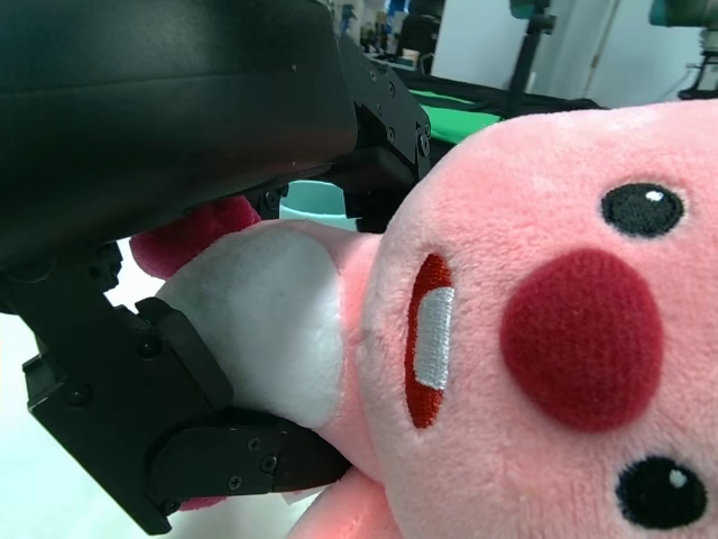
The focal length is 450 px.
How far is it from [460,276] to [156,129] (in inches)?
1.95

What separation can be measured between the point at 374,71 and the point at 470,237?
0.063 metres

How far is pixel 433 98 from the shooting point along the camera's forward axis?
2.929ft

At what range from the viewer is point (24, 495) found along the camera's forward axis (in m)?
0.201

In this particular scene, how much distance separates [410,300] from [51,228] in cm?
5.5

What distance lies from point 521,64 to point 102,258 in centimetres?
99.8

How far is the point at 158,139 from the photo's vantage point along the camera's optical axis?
6.1 cm

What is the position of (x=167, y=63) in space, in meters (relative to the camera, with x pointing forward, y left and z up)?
(0.060, 0.027, 0.028)

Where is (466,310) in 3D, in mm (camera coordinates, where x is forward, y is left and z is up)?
(70, -16, -6)

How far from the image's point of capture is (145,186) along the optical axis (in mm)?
63

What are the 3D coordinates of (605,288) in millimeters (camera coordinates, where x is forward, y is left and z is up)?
(61, -33, -3)

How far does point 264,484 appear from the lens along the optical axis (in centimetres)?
9.3

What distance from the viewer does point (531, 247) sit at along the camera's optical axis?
0.219ft

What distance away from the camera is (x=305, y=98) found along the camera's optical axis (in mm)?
79

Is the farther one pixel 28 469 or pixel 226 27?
pixel 28 469

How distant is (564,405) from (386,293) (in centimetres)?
3.3

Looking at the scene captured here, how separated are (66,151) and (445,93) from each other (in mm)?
1060

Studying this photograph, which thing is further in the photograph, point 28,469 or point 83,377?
point 28,469

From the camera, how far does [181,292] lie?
0.096 metres

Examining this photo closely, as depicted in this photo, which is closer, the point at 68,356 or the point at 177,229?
the point at 68,356

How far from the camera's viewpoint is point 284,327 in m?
0.090

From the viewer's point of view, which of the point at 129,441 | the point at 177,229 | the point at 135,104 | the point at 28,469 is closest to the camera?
the point at 135,104

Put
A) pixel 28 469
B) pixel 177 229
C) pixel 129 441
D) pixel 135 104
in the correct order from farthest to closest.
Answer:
pixel 28 469 → pixel 177 229 → pixel 129 441 → pixel 135 104
